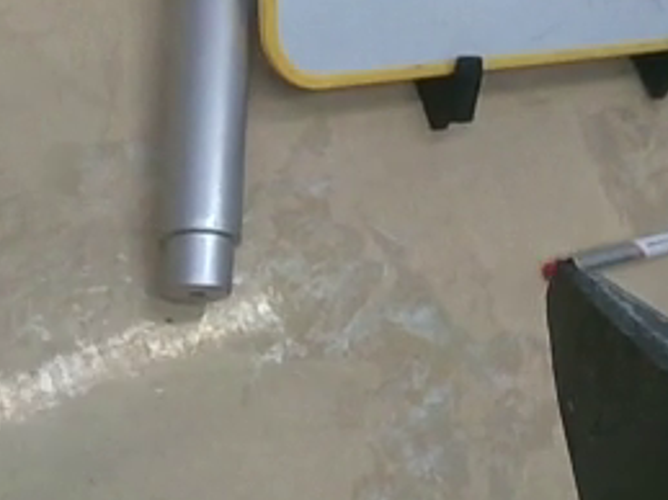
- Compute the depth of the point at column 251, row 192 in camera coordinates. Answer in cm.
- 41.4 cm
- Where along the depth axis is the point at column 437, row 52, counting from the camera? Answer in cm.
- 44.6 cm
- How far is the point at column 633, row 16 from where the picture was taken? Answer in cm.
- 50.4 cm
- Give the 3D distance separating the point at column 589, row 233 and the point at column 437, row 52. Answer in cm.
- 12.0 cm
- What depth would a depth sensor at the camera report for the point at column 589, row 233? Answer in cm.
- 49.2 cm
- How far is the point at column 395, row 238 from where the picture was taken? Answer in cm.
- 43.9 cm
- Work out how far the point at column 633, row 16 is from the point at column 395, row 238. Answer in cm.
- 18.1 cm
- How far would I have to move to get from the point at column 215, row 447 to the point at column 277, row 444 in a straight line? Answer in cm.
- 2.4 cm
